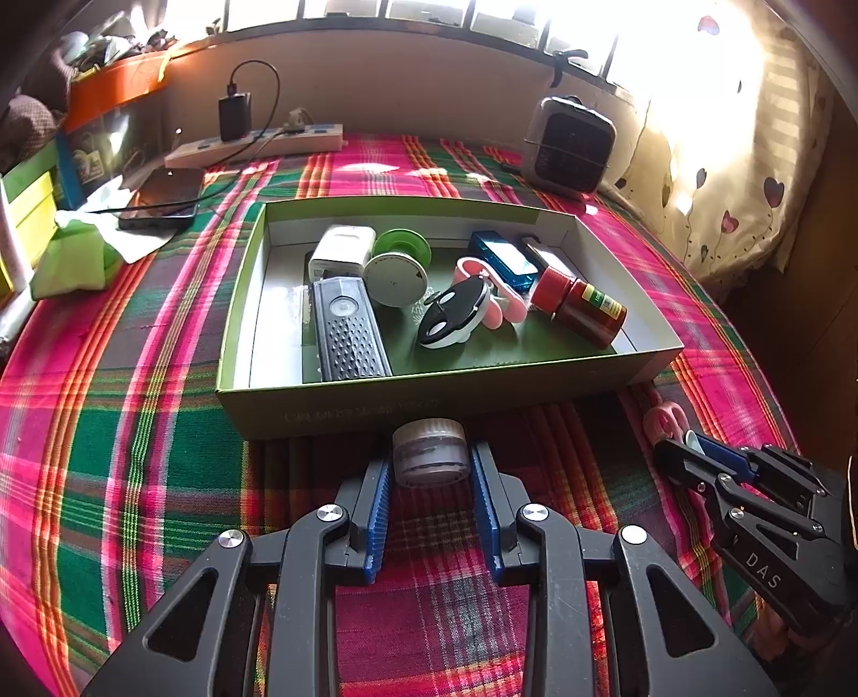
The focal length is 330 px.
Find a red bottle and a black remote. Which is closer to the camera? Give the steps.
Red bottle: at (582, 308), depth ≈ 17.6 cm
Black remote: at (349, 345), depth ≈ 13.0 cm
Comparison: 13.0 < 17.6
Closer: black remote
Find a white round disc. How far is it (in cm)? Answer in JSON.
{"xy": [394, 279], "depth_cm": 16.6}
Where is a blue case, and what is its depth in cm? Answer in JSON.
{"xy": [487, 245], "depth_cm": 21.3}
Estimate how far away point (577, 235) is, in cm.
24.3
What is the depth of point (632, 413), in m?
0.168
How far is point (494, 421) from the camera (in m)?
0.150
